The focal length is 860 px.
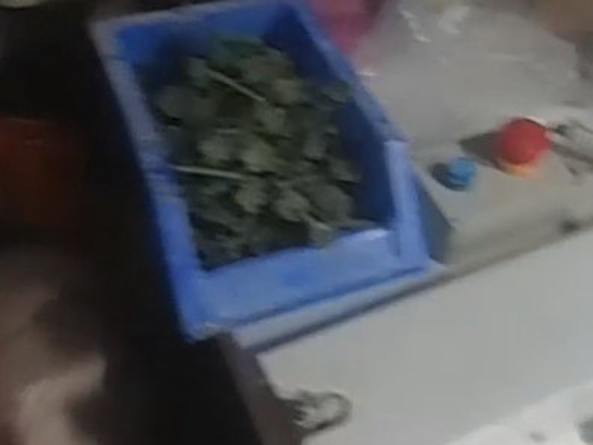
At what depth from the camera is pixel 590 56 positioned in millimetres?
541

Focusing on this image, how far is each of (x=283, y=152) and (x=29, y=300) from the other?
0.587 feet

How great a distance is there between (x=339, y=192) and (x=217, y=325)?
0.282 ft

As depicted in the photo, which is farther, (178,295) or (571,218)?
(571,218)

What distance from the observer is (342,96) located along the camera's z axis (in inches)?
16.80

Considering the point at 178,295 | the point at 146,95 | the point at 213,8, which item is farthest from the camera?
the point at 213,8

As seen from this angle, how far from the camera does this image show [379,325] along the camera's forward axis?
414mm

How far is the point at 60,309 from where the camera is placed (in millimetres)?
514

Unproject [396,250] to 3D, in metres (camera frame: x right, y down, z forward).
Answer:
(0.048, 0.014, 0.413)

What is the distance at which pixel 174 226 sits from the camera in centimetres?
38.3

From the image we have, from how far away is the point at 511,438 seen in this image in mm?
384

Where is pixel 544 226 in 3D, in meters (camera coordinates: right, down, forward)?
(0.139, 0.003, 0.478)

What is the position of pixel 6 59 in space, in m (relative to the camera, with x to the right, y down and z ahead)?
(-0.230, -0.130, 0.689)

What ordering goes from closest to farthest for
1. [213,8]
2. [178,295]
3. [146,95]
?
[178,295] < [146,95] < [213,8]

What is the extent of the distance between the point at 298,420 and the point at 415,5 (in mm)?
263

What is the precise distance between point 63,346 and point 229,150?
166 mm

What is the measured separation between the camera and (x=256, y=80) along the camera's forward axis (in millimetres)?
429

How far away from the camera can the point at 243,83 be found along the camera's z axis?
1.404 feet

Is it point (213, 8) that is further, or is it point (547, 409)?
point (213, 8)

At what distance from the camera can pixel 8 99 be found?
69.9 centimetres

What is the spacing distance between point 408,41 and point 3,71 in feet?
1.187

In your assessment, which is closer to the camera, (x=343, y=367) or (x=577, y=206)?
(x=343, y=367)

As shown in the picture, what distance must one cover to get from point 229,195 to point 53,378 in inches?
6.11
